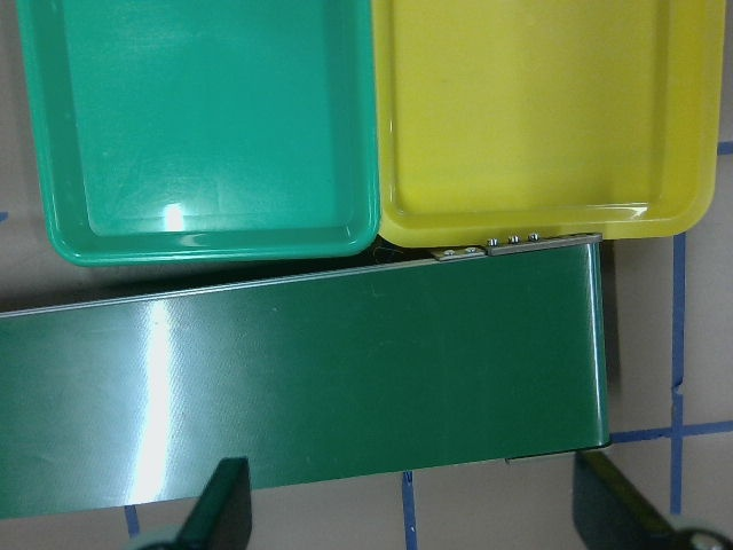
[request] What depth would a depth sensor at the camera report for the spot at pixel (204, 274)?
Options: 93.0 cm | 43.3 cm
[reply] 43.3 cm
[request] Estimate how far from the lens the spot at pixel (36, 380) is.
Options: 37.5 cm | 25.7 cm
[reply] 37.5 cm
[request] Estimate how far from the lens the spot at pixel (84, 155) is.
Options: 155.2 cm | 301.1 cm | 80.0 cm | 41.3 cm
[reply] 41.3 cm
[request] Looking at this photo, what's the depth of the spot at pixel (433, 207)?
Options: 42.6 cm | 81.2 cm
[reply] 42.6 cm
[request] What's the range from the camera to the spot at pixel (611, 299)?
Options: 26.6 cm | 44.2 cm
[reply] 44.2 cm
